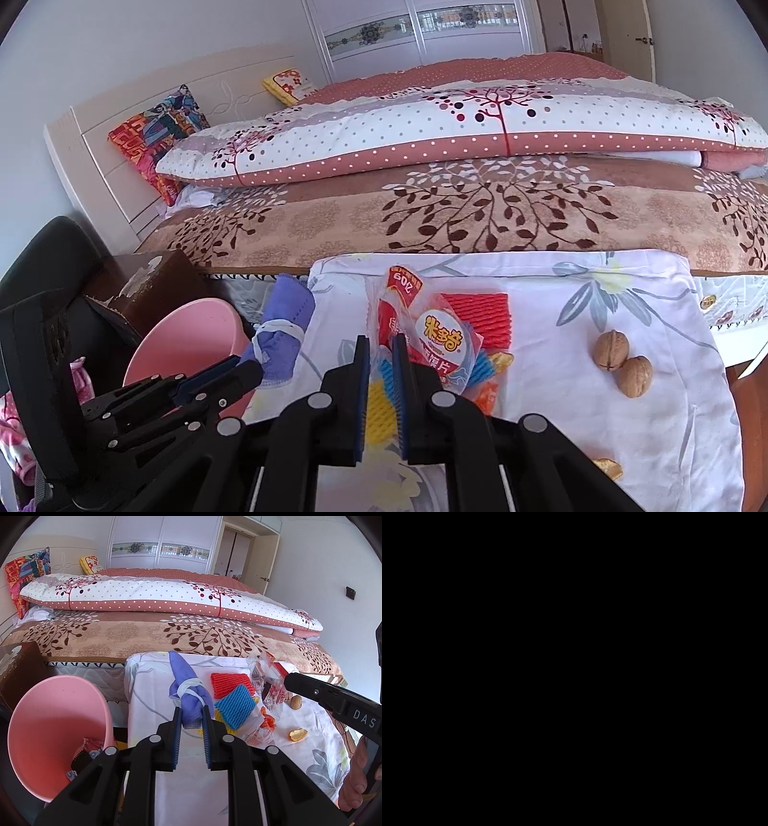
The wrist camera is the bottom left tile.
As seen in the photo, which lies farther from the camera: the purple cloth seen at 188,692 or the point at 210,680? That's the point at 210,680.
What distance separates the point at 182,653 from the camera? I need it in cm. The camera is 35.2 centimetres from the point at 182,653.
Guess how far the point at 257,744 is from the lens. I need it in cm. It's roughly 19.3 centimetres from the lens.
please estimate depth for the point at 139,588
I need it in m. I'd say 0.452 metres.
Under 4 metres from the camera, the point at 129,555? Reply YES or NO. YES.
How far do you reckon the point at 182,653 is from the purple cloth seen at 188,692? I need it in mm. Just about 229 millimetres.
